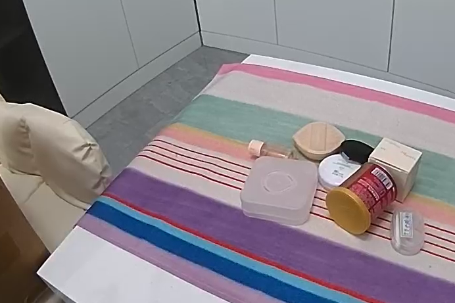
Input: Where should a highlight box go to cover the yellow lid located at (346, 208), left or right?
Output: Right
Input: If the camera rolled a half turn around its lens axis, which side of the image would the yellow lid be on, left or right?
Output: Left
